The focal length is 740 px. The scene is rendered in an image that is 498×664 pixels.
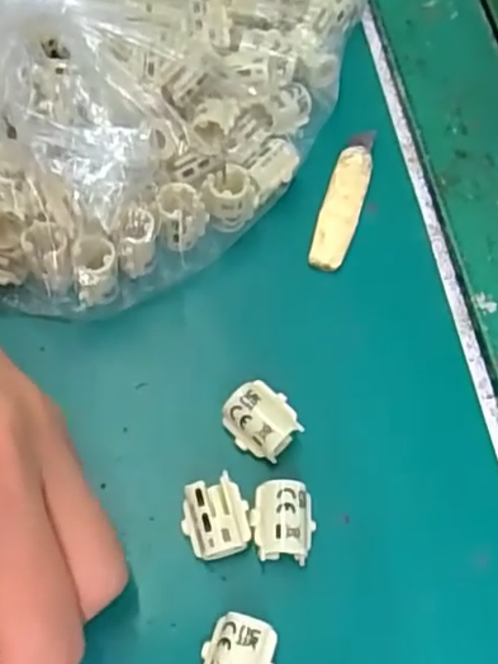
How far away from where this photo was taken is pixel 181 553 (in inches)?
8.53

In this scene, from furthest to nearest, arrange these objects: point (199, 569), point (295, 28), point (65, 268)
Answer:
point (295, 28), point (65, 268), point (199, 569)

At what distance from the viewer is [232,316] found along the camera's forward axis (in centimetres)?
25.4

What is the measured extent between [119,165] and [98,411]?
0.077 m

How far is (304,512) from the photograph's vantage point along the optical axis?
0.214m

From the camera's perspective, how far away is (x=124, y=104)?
0.224 m

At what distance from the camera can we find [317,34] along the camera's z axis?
0.954ft

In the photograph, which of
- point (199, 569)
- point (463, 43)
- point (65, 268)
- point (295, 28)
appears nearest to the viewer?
point (199, 569)

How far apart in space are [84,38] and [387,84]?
0.424ft

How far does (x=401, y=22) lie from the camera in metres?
0.316

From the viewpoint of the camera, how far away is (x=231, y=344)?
0.248 m

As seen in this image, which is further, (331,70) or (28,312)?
(331,70)

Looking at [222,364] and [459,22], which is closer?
[222,364]

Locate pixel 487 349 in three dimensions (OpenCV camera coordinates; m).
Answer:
(0.082, 0.006, 0.252)

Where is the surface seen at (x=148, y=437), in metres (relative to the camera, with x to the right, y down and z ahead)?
(-0.032, 0.034, 0.233)

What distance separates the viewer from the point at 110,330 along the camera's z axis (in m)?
0.250

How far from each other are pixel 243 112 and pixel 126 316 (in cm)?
8.3

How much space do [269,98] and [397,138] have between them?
0.056 metres

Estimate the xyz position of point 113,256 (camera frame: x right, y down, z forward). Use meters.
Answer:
(-0.043, -0.024, 0.237)

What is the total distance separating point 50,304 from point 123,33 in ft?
0.291

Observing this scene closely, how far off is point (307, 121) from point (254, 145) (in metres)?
0.027

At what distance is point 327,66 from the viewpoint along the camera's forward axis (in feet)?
0.935

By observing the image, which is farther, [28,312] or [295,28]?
[295,28]
